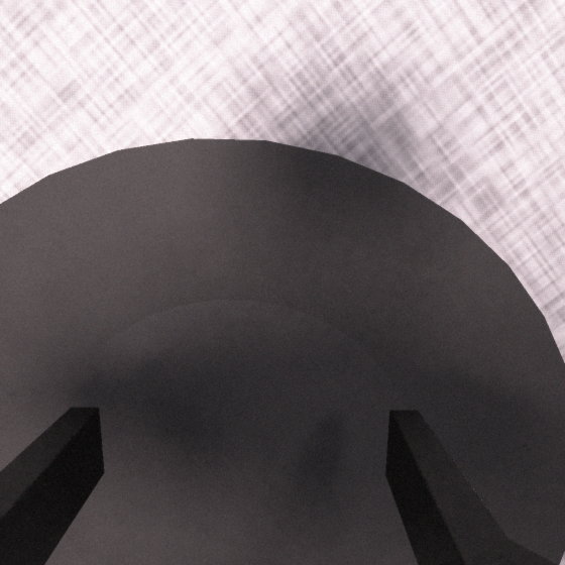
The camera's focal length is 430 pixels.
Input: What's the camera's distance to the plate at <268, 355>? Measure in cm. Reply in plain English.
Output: 15.9 centimetres.
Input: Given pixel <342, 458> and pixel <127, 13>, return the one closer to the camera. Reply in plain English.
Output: Pixel <127, 13>, I think.
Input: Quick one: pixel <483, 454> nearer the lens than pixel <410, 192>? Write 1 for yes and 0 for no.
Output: 0
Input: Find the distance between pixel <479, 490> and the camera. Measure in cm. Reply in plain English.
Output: About 16.5 centimetres from the camera.
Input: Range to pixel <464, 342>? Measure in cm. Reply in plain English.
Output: The camera is 15.0 centimetres from pixel <464, 342>.
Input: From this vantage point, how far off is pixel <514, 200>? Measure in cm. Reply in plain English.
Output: It's roughly 15.4 centimetres from the lens.
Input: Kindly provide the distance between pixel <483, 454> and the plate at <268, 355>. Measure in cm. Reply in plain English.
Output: Estimated: 8.9 centimetres.
